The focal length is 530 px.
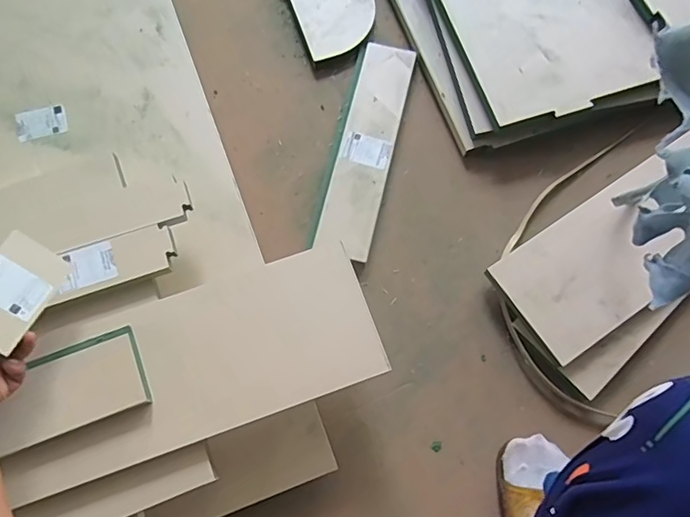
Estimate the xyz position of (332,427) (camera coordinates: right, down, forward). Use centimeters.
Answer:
(-1.4, 18.7, 59.1)

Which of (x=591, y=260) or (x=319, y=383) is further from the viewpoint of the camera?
(x=591, y=260)

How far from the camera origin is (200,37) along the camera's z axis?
2.301ft

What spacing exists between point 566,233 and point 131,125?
0.523 metres

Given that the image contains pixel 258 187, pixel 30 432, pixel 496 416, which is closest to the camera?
pixel 30 432

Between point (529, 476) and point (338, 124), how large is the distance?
0.458 metres

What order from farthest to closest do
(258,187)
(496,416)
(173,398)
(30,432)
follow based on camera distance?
1. (258,187)
2. (496,416)
3. (173,398)
4. (30,432)

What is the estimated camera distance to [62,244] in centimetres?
57.4

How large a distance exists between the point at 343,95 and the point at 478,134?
0.584 ft

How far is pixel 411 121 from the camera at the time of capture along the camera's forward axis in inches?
26.84

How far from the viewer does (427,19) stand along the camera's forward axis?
691 mm

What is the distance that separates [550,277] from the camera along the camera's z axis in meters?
0.611

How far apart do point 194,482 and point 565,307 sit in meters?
0.429

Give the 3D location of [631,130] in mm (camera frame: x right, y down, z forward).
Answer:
(343, -154, 647)

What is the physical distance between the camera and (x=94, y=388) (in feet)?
1.547

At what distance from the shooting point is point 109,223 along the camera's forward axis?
589 mm

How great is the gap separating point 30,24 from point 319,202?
42.0 centimetres

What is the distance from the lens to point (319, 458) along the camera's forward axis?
0.564 meters

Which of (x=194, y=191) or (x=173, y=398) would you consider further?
(x=194, y=191)

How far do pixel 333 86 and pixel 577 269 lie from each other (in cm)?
37.5

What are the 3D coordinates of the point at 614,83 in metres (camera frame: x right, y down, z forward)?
(0.319, -0.207, 0.640)

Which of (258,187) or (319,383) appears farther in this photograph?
(258,187)

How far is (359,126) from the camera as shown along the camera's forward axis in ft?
2.179
